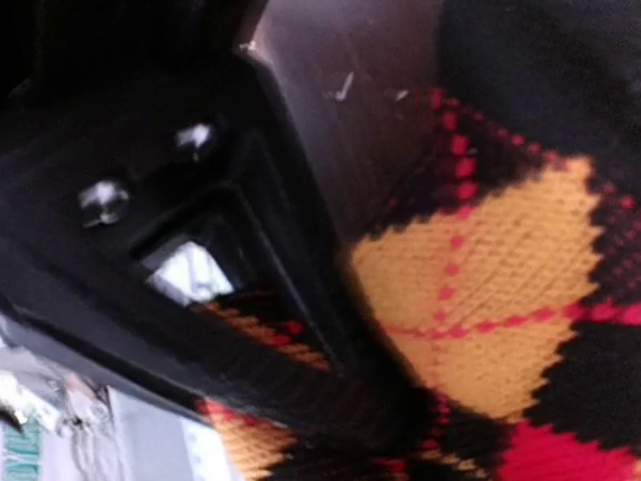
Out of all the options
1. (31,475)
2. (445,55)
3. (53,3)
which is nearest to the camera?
(53,3)

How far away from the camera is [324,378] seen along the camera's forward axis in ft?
0.272

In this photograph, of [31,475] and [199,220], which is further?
[31,475]

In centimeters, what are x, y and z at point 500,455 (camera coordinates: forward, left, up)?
(6.6, -2.7, -3.2)

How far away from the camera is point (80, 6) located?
6.9 centimetres

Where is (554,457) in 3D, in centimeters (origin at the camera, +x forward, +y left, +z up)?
(5.8, -3.2, -2.9)

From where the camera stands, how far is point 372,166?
10.8 centimetres

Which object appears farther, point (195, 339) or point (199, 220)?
point (199, 220)

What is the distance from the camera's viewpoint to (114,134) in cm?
7.8

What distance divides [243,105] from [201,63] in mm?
12

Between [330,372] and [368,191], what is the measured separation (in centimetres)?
4.3

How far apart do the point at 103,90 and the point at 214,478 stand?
0.186 meters

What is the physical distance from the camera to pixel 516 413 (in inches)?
2.52

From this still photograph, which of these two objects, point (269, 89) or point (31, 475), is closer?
point (269, 89)

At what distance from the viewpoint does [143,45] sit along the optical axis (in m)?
0.086

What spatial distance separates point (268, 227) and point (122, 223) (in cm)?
3.0

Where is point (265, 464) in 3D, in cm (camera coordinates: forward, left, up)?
(7.9, 1.0, -3.9)

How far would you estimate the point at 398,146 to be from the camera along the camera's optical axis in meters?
0.100

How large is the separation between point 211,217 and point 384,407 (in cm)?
5.7

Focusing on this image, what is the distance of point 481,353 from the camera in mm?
68

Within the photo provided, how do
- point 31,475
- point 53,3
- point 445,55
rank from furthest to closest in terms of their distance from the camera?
point 31,475 > point 445,55 > point 53,3

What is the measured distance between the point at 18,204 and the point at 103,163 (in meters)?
0.016

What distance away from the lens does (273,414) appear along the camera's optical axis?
7.6 cm
